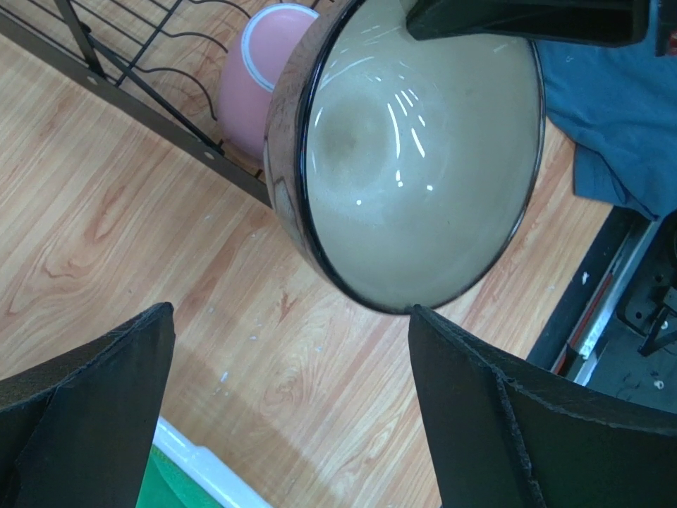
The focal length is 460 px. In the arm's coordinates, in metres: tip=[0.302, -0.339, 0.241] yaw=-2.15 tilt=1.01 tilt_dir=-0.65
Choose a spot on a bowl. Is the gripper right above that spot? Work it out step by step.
Bowl: pixel (418, 149)
Going straight down, the gripper lands at: (259, 317)
Gap right in the picture ≈ 0.067 m
Gap up in the picture ≈ 0.080 m
Picture right, in the arm's axes = (cos(yaw), sin(yaw)) = (cos(-2.15), sin(-2.15)) = (-0.547, -0.837)
Picture up, in the arm's axes = (-sin(yaw), cos(yaw)) = (0.837, -0.547)
Move = gap right × picture right + gap up × picture up = 0.067 × (-0.547, -0.837) + 0.080 × (0.837, -0.547) = (0.030, -0.100) m
Goal = tip + move = (0.302, -0.339) + (0.030, -0.100) = (0.332, -0.439) m
Distance to move = √(0.030² + (-0.100)²) = 0.104 m
Lined up (within 0.02 m)? 0.104 ≥ 0.02, so no
